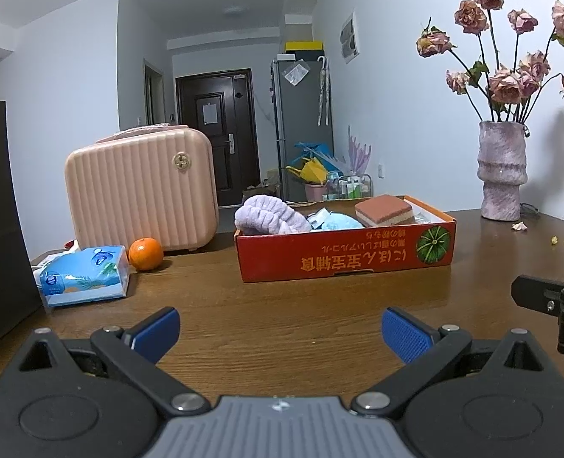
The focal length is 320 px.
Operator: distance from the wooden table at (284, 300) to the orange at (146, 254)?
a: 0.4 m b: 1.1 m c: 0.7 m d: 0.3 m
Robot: d
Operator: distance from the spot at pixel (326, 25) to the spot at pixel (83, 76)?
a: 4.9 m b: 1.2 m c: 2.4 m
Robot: c
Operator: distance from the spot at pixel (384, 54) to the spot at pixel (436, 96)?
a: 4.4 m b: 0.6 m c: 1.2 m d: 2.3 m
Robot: b
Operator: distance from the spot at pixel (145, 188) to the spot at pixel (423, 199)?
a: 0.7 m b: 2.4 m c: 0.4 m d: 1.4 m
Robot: d
